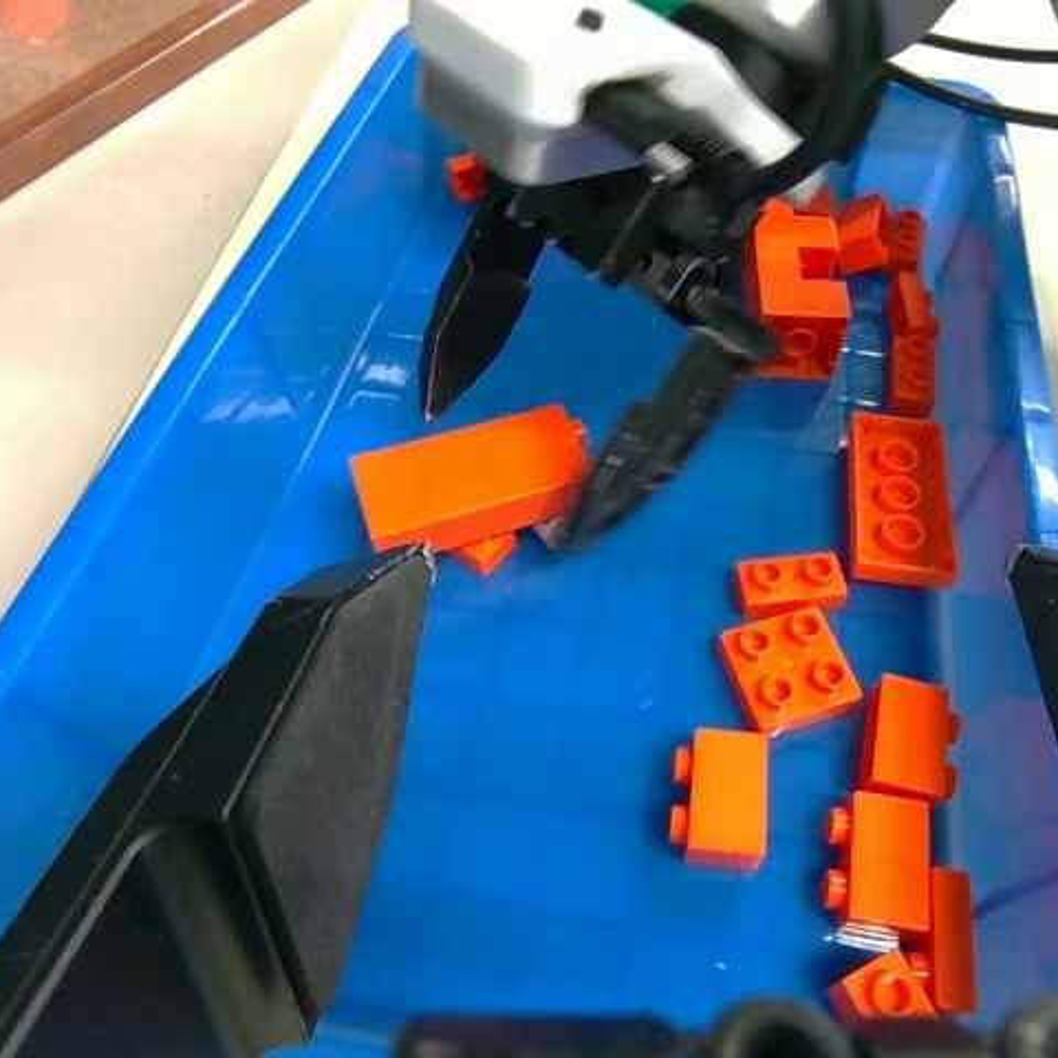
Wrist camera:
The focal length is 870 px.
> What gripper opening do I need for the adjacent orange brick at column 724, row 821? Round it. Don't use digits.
two centimetres
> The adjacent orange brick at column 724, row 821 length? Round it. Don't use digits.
three centimetres
